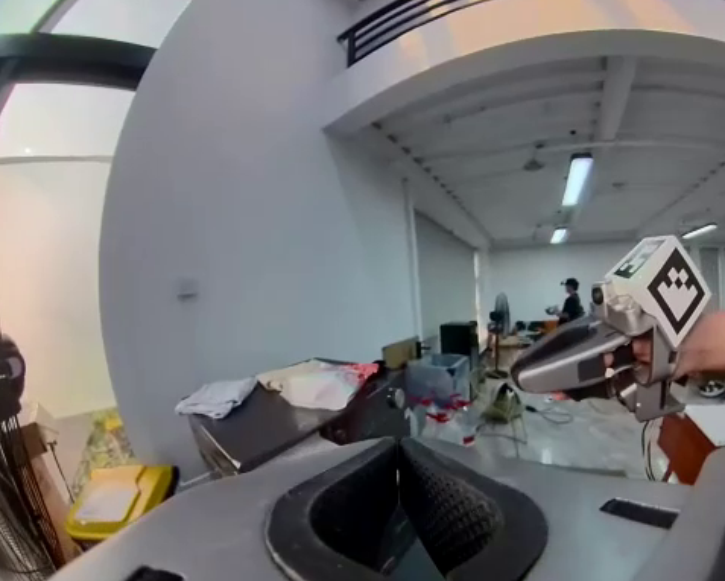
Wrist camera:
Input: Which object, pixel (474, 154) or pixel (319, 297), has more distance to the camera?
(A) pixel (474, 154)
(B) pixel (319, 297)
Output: (A) pixel (474, 154)
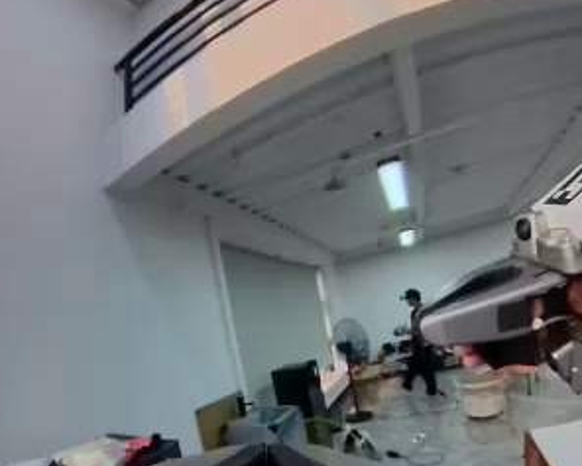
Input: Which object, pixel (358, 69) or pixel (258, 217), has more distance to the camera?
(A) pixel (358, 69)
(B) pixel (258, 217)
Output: (B) pixel (258, 217)
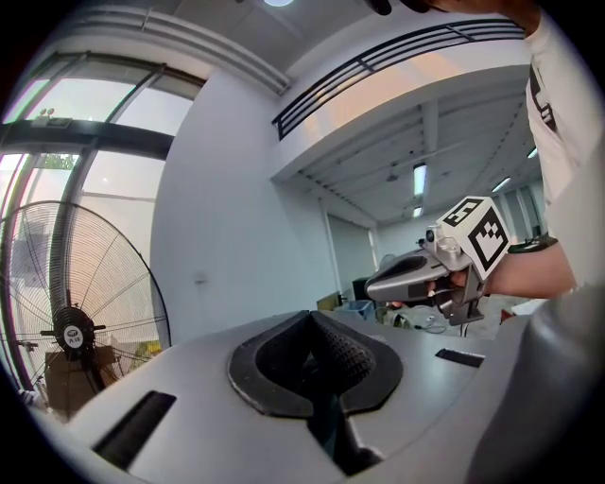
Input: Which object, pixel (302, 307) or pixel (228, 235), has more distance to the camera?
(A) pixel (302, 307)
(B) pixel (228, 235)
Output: (A) pixel (302, 307)
